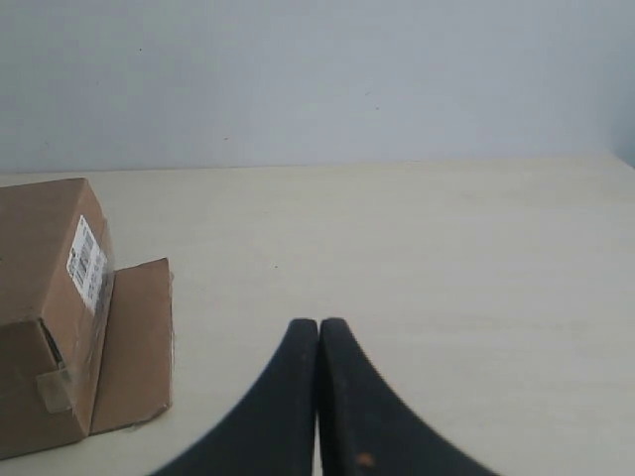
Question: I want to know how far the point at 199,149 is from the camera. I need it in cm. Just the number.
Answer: 69.6

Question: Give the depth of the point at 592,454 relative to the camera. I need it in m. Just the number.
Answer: 0.310

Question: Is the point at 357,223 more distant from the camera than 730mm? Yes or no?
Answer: no

